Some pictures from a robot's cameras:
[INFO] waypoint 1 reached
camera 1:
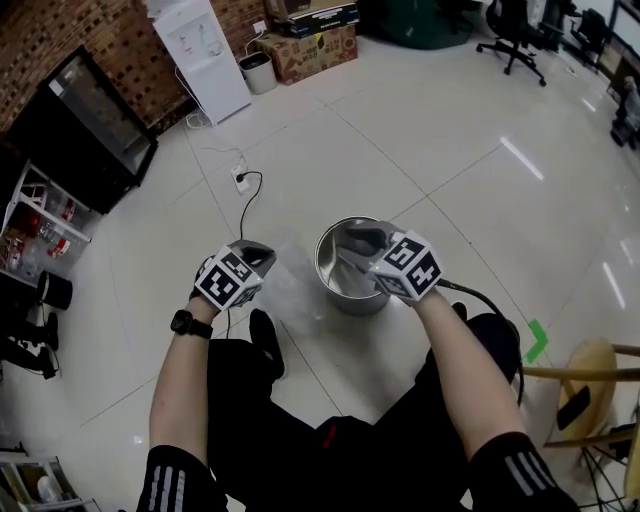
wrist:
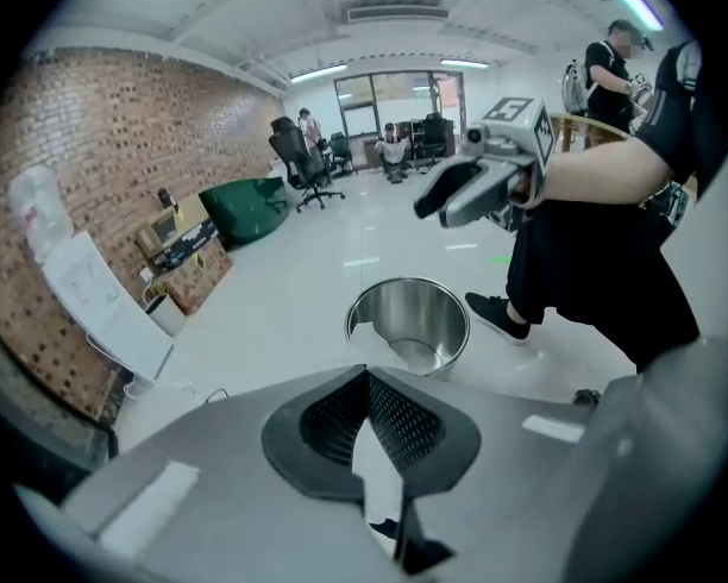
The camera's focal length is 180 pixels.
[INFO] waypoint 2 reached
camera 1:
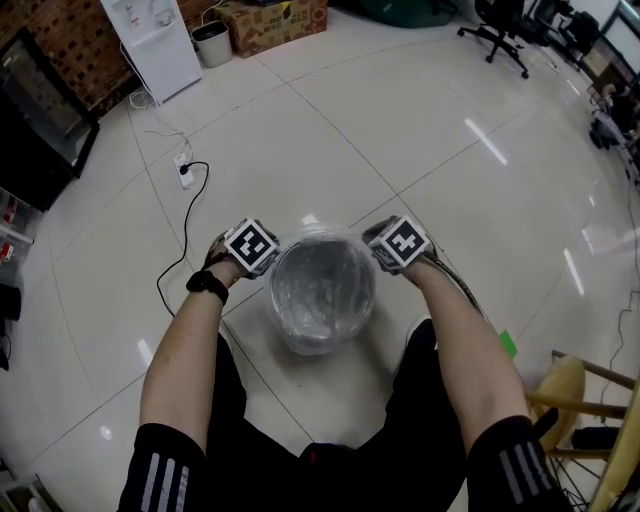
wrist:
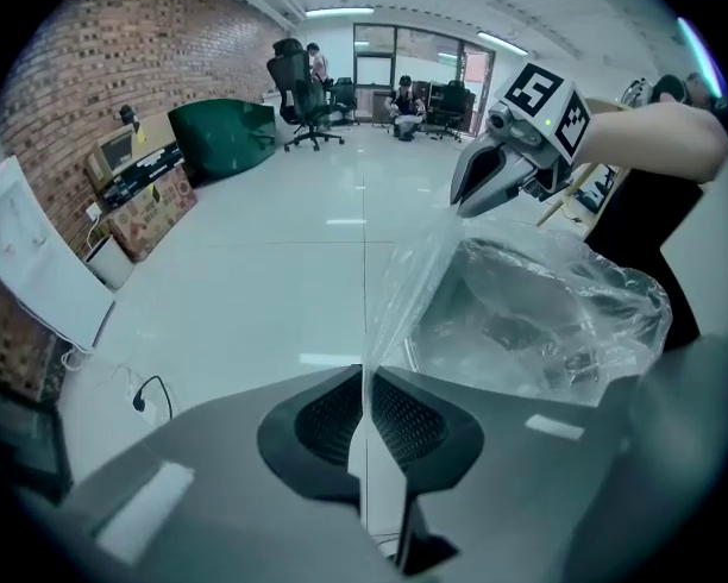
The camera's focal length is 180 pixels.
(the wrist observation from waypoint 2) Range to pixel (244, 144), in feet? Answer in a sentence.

The distance from the camera to pixel (244, 144) is 3.6 feet.

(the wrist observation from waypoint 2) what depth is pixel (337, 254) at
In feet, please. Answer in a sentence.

The estimated depth of pixel (337, 254) from the camera is 2.0 feet.

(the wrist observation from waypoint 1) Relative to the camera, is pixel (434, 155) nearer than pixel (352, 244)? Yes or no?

no

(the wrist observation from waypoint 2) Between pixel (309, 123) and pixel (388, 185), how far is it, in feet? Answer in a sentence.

The distance from pixel (388, 185) to pixel (309, 123) is 4.7 feet.

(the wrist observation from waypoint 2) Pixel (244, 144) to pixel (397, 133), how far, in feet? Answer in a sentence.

From pixel (244, 144) to pixel (397, 133) it is 7.0 feet.

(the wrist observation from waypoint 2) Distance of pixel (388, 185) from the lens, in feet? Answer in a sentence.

The range from the camera to pixel (388, 185) is 3.3 feet.

